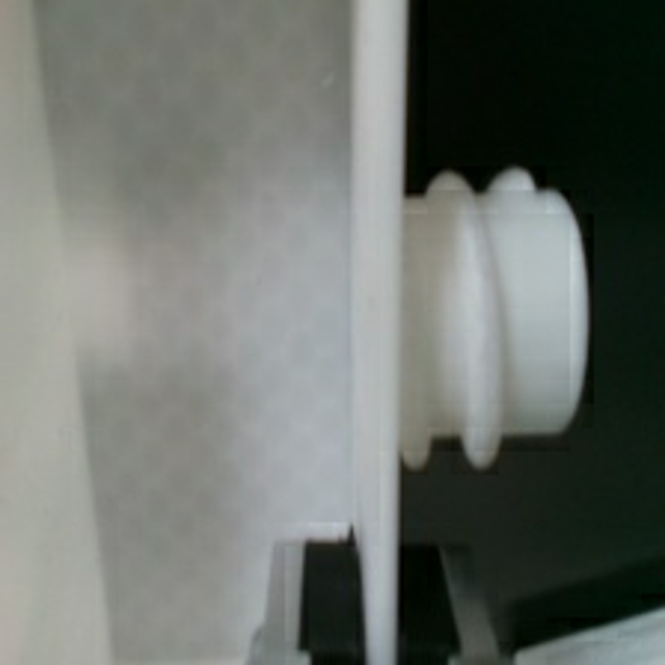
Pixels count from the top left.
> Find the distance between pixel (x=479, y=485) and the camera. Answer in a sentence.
In this image, the depth of pixel (x=479, y=485) is roughly 113mm.
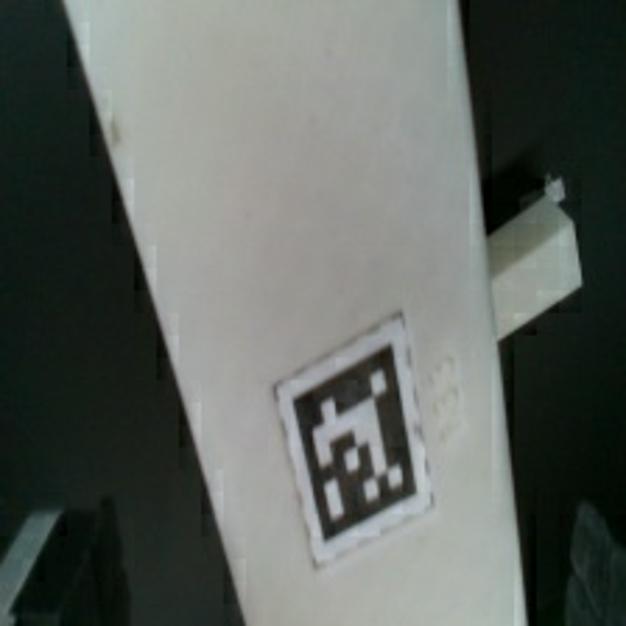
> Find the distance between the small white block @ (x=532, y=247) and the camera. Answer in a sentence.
In this image, the depth of the small white block @ (x=532, y=247) is roughly 225mm.
